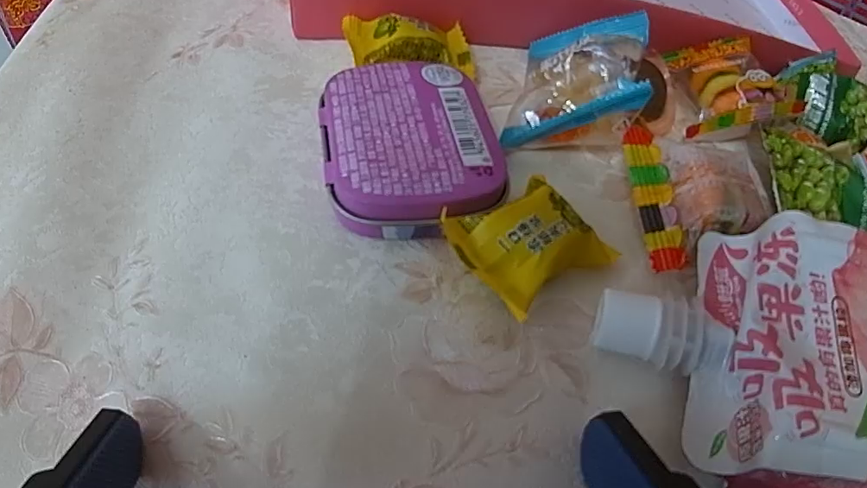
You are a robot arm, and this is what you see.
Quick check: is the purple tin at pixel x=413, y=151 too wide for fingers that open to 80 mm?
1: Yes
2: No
2: No
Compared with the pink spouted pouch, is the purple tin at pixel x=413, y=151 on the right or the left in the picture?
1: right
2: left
2: left
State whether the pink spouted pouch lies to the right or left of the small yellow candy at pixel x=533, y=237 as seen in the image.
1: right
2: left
1: right
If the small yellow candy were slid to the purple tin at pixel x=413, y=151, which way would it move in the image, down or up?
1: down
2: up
2: up
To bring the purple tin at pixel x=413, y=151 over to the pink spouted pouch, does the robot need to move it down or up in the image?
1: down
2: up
1: down
